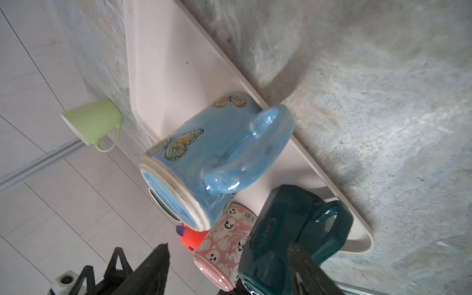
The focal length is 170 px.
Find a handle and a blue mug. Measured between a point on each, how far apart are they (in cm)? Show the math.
Handle: pixel (227, 178), depth ≈ 10.0 cm
Blue mug: pixel (225, 146), depth ≈ 13.0 cm
Offset in the image plane ≈ 2.0 cm
Depth offset = 13.0 − 10.0 = 3.0 cm
Straight-line distance = √(offset in the image plane² + depth offset²) = √(2.0² + 3.0²) = 3.6 cm
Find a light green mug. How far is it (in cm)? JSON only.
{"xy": [92, 120], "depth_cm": 39.6}
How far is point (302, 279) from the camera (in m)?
0.07
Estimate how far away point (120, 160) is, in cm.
76.2
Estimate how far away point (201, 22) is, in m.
0.16
